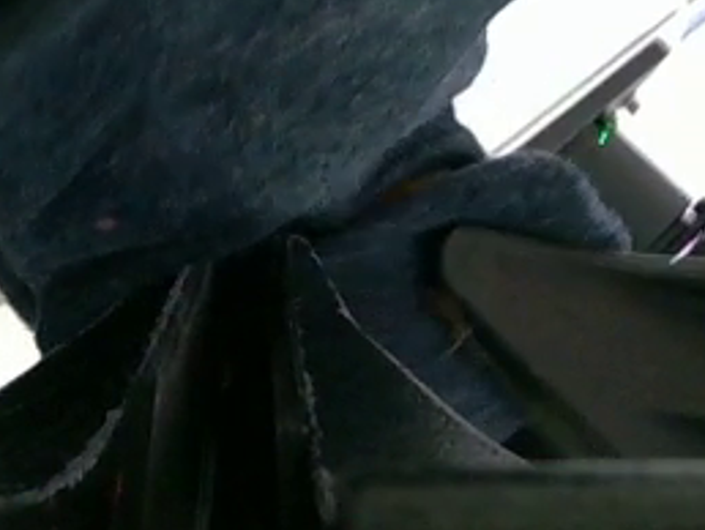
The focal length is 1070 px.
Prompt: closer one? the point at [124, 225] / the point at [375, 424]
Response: point at [375, 424]

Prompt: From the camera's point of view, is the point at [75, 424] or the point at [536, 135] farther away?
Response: point at [536, 135]

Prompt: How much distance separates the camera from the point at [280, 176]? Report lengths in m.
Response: 0.117

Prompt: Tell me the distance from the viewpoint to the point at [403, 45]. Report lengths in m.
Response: 0.114

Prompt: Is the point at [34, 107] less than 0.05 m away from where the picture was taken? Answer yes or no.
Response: No

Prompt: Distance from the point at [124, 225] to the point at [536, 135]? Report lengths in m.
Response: 0.387

